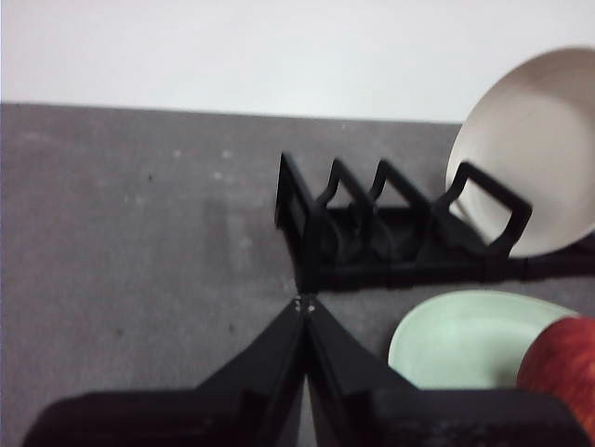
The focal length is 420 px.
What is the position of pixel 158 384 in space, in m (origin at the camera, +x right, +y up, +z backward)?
(-0.088, -0.096, -0.254)

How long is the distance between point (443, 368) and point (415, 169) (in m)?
0.378

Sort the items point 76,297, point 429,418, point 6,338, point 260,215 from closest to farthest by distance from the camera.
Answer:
1. point 429,418
2. point 6,338
3. point 76,297
4. point 260,215

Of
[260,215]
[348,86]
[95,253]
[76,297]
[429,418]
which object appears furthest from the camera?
[348,86]

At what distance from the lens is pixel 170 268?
1.146 feet

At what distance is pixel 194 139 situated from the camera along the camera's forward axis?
611mm

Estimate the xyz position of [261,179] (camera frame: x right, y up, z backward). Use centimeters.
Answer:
(-5.3, 5.6, -52.0)

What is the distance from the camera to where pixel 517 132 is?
1.425 feet

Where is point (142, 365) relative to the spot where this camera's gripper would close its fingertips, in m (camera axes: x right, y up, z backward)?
(-0.101, -0.061, -0.132)

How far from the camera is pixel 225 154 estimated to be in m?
0.575

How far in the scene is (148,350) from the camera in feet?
0.899

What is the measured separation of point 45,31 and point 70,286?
50.6cm

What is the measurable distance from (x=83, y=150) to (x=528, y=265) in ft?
1.693

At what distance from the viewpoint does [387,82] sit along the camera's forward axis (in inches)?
30.95

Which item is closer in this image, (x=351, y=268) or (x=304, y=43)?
(x=351, y=268)

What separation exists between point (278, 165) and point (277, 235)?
0.581 ft

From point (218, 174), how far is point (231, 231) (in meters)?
0.131

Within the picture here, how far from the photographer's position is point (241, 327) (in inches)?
11.85

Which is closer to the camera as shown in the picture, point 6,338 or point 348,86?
point 6,338

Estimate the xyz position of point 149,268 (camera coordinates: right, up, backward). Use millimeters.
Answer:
(-127, -36, -346)

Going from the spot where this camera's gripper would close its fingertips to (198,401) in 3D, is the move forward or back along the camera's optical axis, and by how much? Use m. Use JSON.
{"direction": "back", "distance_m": 0.077}

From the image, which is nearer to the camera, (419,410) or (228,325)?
(419,410)

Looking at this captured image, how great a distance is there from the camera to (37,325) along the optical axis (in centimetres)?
28.1

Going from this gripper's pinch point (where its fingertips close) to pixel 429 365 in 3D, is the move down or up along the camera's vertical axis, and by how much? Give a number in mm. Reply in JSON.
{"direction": "down", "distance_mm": 68}

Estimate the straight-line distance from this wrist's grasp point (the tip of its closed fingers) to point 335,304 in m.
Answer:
0.206

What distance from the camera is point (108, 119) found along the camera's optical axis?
25.22 inches

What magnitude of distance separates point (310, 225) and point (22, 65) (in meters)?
0.601
